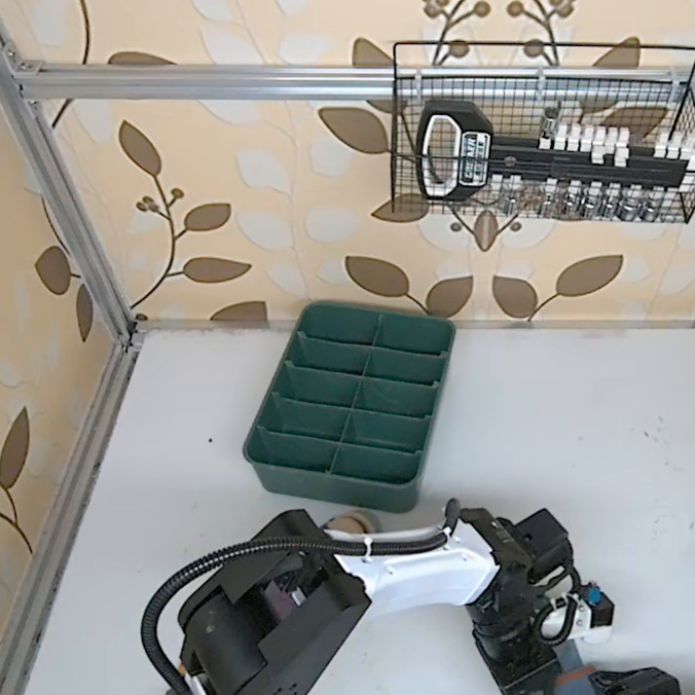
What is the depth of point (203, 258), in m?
1.15
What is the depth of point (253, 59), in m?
0.92
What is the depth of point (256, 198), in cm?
108.4
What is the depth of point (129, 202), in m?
1.08
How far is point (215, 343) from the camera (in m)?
1.22
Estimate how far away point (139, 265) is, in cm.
117.9
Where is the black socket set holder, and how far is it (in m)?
(567, 169), 0.847 m
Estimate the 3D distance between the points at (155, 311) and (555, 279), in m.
0.66
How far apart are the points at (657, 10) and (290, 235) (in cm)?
57.5
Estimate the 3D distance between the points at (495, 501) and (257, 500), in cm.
32.7
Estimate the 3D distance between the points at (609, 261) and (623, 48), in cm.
33.6
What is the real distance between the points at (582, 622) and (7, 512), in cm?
72.8
